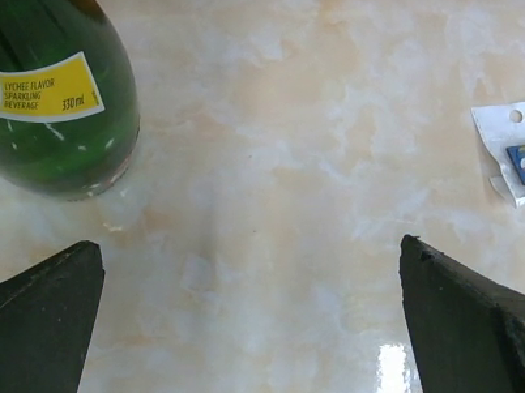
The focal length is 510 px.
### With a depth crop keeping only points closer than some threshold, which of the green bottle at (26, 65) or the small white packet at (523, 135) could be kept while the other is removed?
The green bottle.

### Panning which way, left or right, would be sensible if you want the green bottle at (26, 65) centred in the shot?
Left.

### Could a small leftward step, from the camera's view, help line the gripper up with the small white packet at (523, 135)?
No.

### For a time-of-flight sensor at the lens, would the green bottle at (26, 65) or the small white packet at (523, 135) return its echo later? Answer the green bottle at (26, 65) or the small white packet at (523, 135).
The small white packet.

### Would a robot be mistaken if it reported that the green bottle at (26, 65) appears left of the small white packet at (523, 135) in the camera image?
No.

